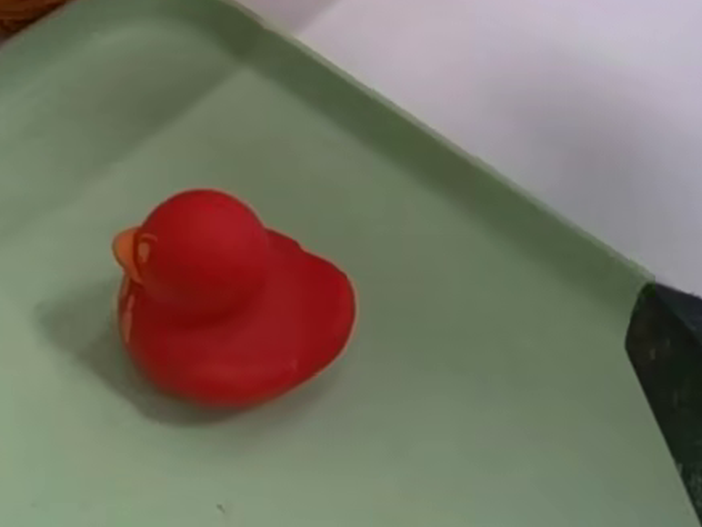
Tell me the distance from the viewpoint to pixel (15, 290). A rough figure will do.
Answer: 0.23 metres
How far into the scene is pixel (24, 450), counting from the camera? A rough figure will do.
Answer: 0.21 metres
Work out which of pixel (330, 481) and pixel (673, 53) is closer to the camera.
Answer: Pixel (330, 481)
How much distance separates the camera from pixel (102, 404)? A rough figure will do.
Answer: 0.22 metres
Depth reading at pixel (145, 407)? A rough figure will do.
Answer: 0.22 metres
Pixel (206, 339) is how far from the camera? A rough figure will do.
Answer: 0.21 metres
